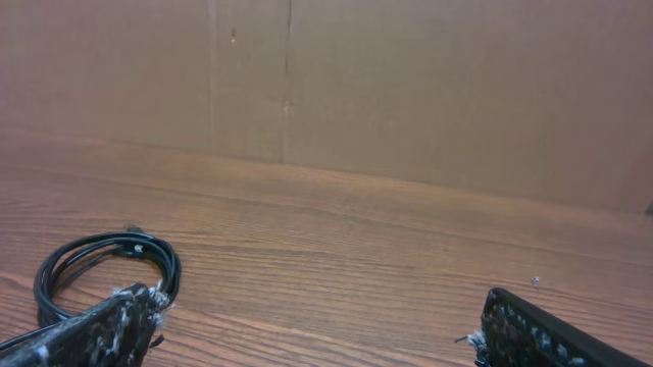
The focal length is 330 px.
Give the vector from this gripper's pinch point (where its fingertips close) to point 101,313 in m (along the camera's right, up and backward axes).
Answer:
(-0.049, 0.005, 0.022)

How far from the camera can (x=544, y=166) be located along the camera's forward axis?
570mm

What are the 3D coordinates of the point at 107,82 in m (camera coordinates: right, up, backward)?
(-0.416, 0.193, -0.632)

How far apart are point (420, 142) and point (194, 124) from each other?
42.9 cm

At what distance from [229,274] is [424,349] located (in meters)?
0.210

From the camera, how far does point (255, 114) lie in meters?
0.615

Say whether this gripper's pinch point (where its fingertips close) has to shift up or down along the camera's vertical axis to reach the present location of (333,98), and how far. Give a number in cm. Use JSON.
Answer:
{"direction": "up", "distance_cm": 18.1}

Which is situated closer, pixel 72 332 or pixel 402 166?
pixel 72 332

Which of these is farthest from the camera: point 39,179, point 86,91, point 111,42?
point 86,91

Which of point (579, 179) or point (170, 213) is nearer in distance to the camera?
point (170, 213)

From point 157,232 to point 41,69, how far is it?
1.642ft

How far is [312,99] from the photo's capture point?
587mm

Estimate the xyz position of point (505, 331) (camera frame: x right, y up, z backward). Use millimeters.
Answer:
(47, -39, -85)

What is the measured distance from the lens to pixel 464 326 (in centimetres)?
31.9

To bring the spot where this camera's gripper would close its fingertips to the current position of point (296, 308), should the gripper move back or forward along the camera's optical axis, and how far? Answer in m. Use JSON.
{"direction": "forward", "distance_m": 0.230}

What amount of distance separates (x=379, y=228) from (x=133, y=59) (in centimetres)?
53.9

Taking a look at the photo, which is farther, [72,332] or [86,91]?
[86,91]

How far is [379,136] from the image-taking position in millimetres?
595

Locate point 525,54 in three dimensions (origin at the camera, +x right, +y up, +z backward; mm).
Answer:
(312, 196, -505)

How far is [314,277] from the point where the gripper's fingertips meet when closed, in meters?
0.279

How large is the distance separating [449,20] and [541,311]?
20.78 inches

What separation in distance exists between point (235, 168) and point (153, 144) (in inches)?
8.09

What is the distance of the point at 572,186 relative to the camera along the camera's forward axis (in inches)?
22.66

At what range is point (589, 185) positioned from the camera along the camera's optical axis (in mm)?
570

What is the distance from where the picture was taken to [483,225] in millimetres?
493

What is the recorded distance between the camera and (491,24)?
49.7cm

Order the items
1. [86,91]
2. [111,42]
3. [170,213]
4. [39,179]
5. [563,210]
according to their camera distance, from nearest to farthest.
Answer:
[170,213], [39,179], [563,210], [111,42], [86,91]
